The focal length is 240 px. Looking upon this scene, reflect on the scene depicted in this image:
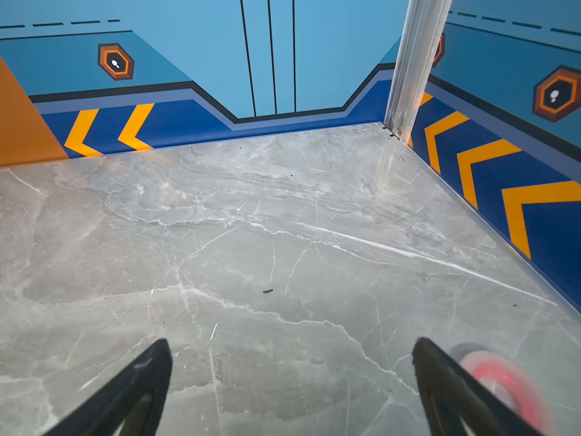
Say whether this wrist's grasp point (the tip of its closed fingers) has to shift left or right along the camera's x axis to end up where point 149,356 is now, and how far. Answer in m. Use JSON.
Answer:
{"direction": "left", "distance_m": 0.050}

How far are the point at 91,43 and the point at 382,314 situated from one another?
1.560 ft

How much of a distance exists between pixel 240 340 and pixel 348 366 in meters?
0.081

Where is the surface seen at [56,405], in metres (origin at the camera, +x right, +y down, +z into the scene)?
(-0.155, 0.115, 0.165)

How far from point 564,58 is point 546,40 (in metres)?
0.026

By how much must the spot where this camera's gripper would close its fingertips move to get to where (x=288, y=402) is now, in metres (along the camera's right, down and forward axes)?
(-0.004, 0.061, 0.063)

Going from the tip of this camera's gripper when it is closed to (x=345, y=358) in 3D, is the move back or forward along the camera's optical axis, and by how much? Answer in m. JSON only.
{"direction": "forward", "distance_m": 0.079}

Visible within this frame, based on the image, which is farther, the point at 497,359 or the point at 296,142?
the point at 296,142

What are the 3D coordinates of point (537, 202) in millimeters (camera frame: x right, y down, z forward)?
(268, -16, 259)

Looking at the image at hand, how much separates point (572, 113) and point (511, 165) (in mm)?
68

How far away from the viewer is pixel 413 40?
0.377 m

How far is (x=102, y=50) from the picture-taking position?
34.2 cm

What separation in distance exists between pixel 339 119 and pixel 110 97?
381mm

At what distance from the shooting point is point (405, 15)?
14.74 inches

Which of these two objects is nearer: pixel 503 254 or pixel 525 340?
pixel 525 340

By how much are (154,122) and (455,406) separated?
0.484 metres

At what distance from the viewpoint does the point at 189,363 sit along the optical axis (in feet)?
0.584

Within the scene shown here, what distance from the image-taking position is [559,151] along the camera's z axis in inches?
9.21

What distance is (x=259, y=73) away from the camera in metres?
0.393

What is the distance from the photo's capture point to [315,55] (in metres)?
0.389

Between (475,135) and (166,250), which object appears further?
(475,135)

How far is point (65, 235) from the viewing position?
0.273 meters

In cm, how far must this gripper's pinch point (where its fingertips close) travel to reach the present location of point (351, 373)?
9.7

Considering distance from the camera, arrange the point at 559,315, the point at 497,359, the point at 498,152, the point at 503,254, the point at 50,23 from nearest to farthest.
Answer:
the point at 497,359 < the point at 559,315 < the point at 503,254 < the point at 498,152 < the point at 50,23

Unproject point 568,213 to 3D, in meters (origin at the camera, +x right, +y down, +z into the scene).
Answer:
(0.273, -0.005, 0.235)

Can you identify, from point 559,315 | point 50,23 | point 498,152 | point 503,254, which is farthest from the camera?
point 50,23

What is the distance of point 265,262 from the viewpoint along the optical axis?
0.235 m
